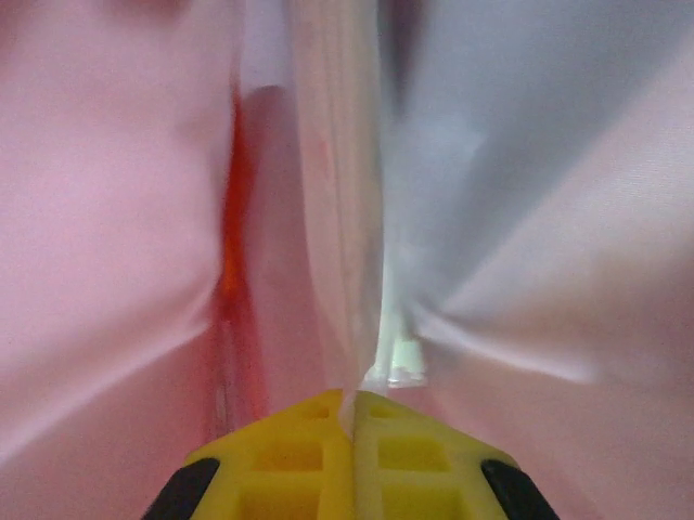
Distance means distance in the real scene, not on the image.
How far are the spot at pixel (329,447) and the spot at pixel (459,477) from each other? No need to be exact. 2cm
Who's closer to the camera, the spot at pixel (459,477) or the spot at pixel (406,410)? the spot at pixel (459,477)
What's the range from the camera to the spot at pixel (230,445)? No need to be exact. 7cm
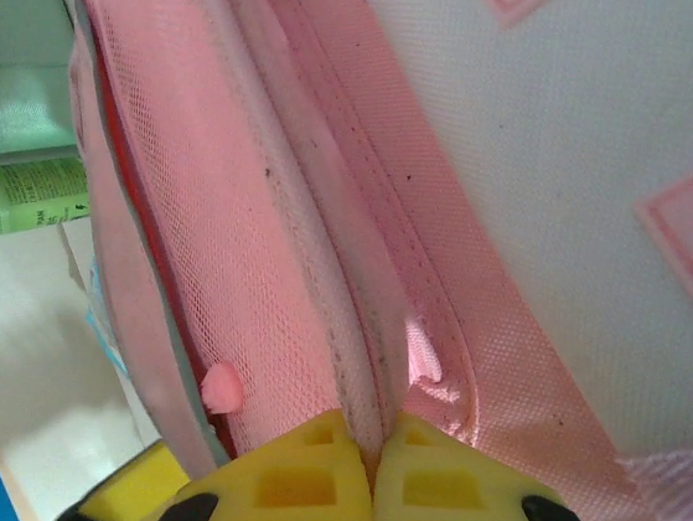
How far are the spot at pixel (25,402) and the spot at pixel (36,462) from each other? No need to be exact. 7cm
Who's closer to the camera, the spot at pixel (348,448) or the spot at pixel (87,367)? the spot at pixel (348,448)
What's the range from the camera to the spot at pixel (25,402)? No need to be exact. 56cm
